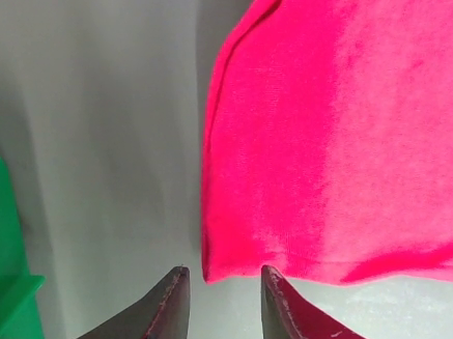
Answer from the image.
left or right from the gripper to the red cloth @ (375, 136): right
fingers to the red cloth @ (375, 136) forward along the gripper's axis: 37 millimetres
